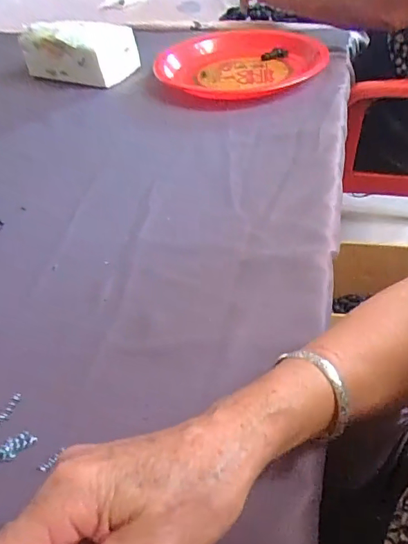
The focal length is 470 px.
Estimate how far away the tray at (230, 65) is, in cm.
69.9
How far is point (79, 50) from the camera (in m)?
0.674
